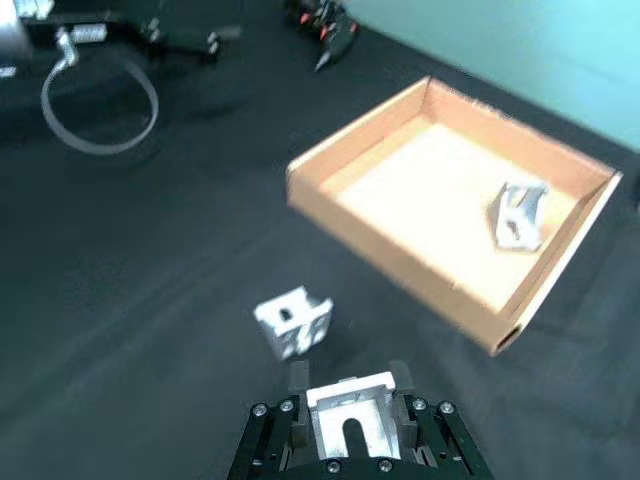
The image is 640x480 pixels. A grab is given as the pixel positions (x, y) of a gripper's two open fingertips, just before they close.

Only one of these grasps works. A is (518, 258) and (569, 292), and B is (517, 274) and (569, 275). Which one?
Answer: A

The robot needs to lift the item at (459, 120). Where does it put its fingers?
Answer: [[534, 247], [573, 271]]

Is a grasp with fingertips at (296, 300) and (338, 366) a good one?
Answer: Yes

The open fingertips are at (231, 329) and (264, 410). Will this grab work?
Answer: No

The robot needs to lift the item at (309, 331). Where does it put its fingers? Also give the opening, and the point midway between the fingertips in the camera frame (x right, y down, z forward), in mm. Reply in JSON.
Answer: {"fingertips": [[248, 377], [350, 305]], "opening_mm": 81, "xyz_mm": [-10, 62, 249]}

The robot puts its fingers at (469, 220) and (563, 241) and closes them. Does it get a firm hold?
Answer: No

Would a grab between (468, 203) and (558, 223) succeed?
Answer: Yes

